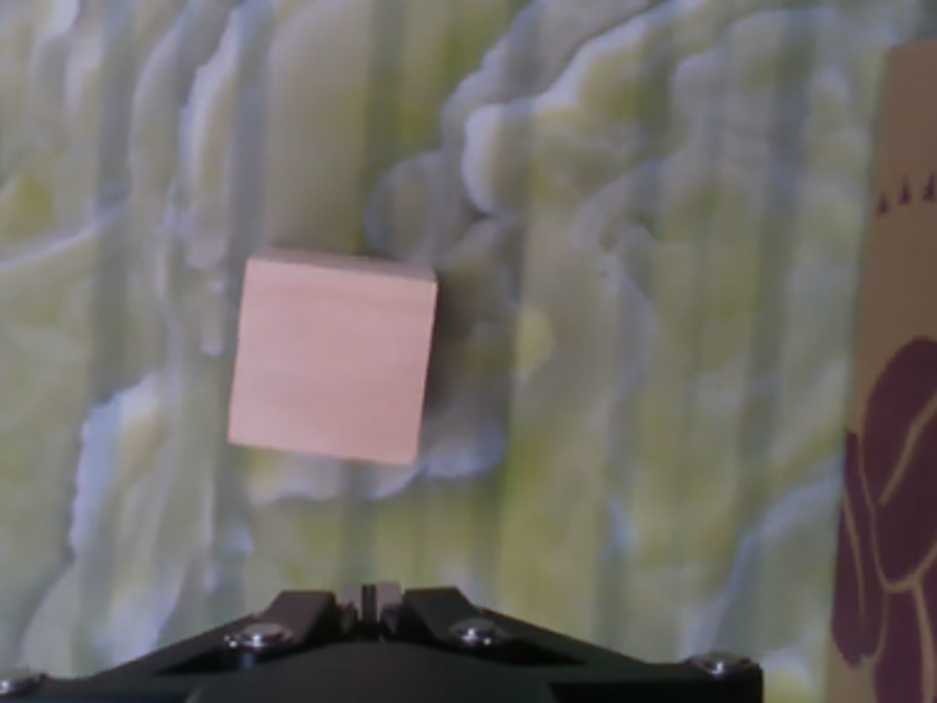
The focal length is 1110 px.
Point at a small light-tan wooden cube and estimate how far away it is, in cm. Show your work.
Location: (339, 312)
Opposite edges: (320, 455), (343, 257)
Size in the image = sqrt((343 - 320)^2 + (455 - 257)^2) = 199 px
Physical size: about 5.3 cm
Distance = focal length * physical size / size in the image = 1110 * 5.3 / 199 = 29.6 cm
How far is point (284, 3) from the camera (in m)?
0.328
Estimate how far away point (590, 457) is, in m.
0.343
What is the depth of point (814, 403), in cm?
34.0
